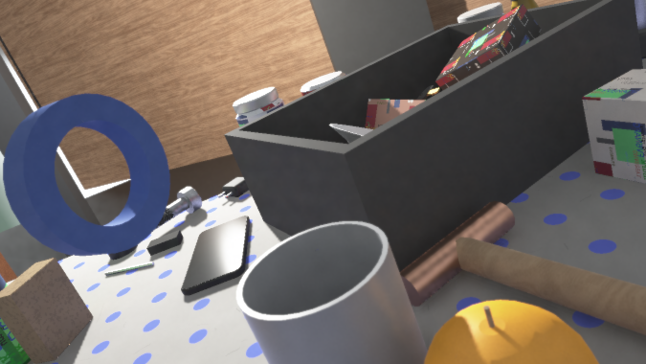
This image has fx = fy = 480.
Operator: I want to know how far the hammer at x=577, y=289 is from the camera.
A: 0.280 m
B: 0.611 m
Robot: A: 0.280 m
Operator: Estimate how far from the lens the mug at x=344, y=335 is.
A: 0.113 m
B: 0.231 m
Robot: B: 0.231 m
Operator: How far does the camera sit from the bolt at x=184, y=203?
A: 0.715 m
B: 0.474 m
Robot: A: 0.715 m
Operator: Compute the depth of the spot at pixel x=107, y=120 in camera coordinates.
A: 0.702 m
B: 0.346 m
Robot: B: 0.346 m
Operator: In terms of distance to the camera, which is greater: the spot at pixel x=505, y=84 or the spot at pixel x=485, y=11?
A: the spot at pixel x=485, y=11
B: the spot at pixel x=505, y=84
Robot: A: the spot at pixel x=485, y=11
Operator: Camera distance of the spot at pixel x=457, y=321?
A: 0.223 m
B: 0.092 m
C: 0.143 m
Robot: A: 0.223 m
